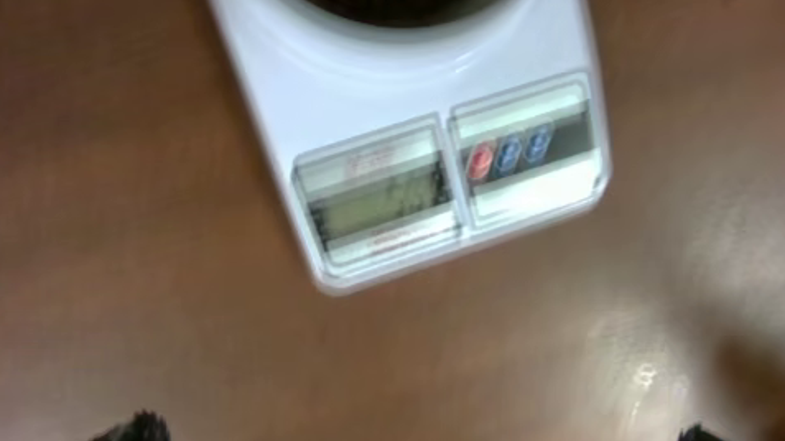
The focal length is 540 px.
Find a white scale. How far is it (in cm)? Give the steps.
Position in the image: (431, 124)
Endpoints: (262, 134), (590, 22)
Size in the image = sqrt((590 - 262)**2 + (134 - 22)**2) = 347 px
Actual size ~ 15.6 cm
Distance from the camera = focal length * actual size / size in the image = 540 * 15.6 / 347 = 24.3 cm
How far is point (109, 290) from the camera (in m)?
0.256
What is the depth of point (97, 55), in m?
0.233
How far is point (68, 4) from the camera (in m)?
0.227
